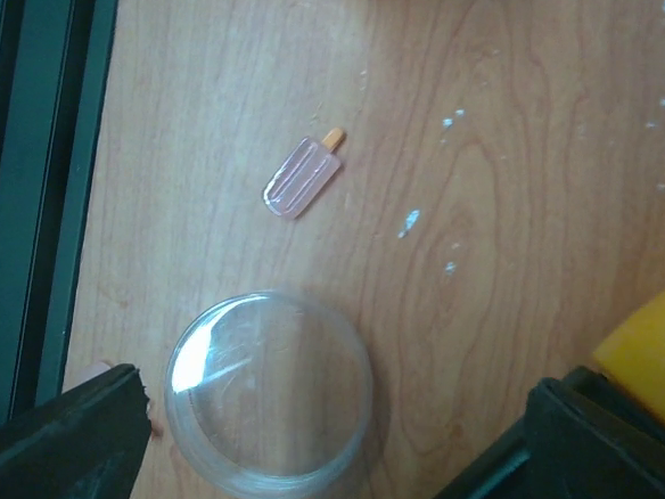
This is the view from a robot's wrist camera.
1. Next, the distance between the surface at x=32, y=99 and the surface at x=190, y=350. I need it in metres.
0.114 m
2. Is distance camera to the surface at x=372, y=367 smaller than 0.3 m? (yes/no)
Yes
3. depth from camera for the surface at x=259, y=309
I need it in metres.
0.153 m
